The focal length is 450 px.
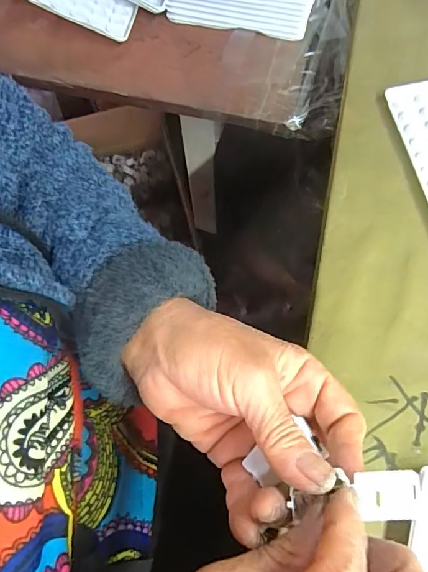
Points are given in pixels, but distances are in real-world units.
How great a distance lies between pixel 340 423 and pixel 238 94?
28.4 centimetres

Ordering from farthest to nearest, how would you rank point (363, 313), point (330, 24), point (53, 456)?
point (330, 24) > point (363, 313) > point (53, 456)

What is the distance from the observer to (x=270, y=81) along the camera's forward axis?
38.0 centimetres

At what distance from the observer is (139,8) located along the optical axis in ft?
1.328

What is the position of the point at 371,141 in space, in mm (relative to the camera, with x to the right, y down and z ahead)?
(113, -104, 314)

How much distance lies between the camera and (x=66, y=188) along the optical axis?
298 millimetres

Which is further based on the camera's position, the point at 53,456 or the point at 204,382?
the point at 53,456

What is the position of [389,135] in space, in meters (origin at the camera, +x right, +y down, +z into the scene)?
(0.127, -0.109, 0.316)

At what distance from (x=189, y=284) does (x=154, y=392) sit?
60mm

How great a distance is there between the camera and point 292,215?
3.318 feet

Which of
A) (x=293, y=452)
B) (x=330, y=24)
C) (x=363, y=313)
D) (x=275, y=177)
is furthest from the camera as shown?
(x=275, y=177)

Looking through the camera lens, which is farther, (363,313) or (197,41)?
(197,41)

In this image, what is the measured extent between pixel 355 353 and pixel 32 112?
0.274m

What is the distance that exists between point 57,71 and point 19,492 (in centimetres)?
34.4

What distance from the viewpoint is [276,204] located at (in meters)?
1.012

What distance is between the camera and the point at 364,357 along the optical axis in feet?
0.896

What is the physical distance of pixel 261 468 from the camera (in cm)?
21.8

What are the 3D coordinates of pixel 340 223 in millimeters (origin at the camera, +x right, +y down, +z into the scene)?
(86, -43, 299)

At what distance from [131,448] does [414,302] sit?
0.228 m

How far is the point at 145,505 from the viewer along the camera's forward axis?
0.337 m

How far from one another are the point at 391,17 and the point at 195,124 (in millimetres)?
312

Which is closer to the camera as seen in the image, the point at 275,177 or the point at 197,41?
the point at 197,41

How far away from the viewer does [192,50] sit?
400 mm
